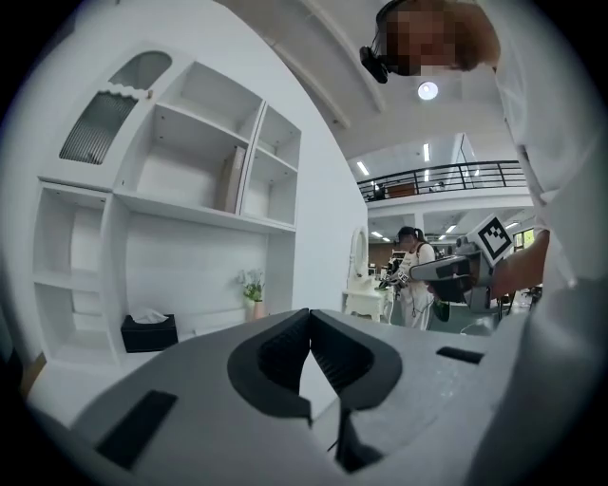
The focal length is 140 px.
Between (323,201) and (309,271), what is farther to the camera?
(323,201)

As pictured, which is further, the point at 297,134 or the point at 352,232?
the point at 352,232

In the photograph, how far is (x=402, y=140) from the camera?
11.468 ft

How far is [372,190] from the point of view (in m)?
4.257

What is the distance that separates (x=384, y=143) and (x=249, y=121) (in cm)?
500.4

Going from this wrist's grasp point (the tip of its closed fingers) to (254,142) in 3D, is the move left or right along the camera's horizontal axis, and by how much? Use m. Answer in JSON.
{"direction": "left", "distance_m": 0.224}

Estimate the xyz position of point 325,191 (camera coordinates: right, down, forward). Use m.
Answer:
(0.187, -0.480, 1.337)

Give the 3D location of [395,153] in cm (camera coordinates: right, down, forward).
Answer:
(314.4, -307.9, 409.1)

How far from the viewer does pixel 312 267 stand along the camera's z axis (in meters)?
1.149

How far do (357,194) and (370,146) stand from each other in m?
3.404

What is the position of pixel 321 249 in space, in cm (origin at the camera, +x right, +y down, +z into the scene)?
(13.7, 7.5, 125.7)

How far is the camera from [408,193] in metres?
3.484

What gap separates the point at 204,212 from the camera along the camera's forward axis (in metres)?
0.394

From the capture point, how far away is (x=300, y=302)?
1039mm

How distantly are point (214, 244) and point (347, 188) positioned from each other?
165.1cm

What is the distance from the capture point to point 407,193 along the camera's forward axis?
11.517ft

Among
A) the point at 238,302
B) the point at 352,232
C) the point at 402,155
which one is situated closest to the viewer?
the point at 238,302

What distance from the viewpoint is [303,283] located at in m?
1.068

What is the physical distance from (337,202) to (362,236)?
783mm

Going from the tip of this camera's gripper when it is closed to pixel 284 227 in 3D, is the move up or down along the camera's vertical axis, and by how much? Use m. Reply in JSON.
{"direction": "up", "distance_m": 0.113}

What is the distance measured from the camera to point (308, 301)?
1106mm

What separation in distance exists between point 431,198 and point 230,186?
4.395 m

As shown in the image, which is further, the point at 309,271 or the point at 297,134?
the point at 309,271

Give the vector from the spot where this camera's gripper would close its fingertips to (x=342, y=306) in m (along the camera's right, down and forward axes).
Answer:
(0.417, 0.714, 1.453)

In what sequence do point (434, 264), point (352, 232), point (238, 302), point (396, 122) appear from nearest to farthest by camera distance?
1. point (434, 264)
2. point (238, 302)
3. point (352, 232)
4. point (396, 122)

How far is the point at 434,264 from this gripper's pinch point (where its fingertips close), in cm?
23.0

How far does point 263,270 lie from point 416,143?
5807 millimetres
